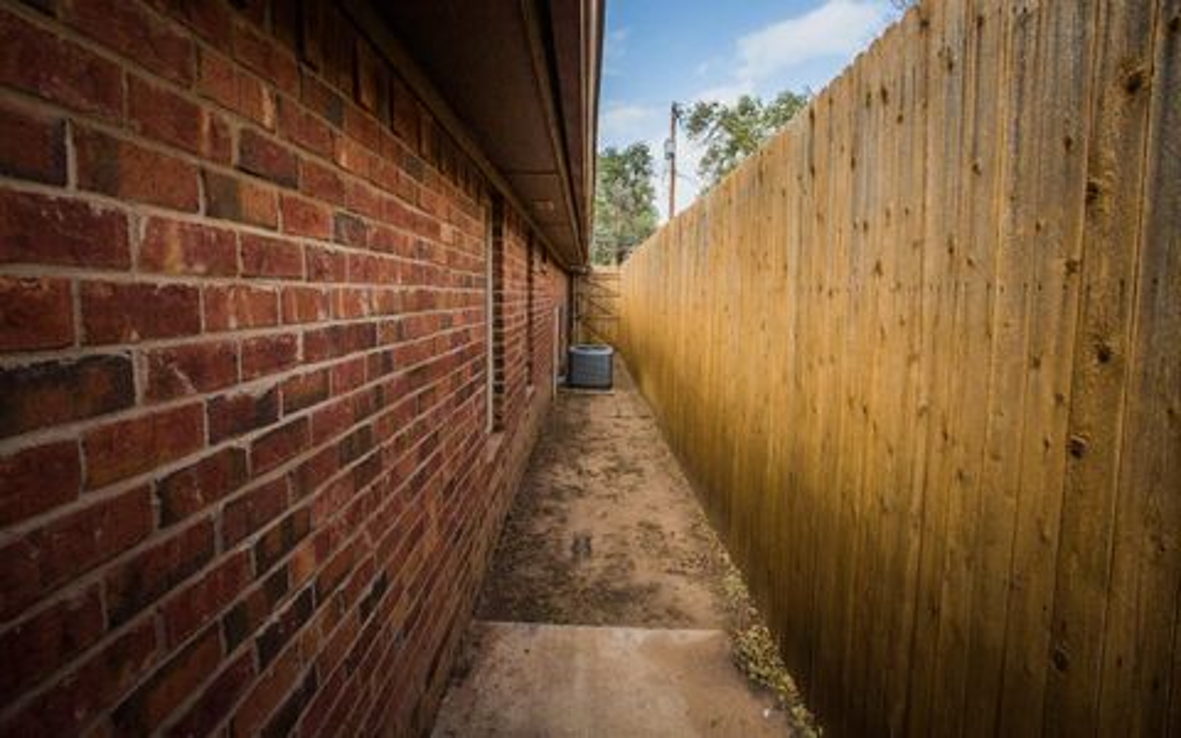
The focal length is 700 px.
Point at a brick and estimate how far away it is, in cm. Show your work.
Position in the image: (141, 444)
Endpoints: (87, 466), (202, 421)
Span in the image = sqrt((202 - 87)^2 + (466 - 421)^2) = 123 px
Real span: about 14.0 cm
Distance from the camera = focal length * real span / span in the image = 700 * 14.0 / 123 = 79.7 cm
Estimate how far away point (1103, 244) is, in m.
0.856
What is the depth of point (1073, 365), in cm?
87.3
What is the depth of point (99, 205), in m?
0.767
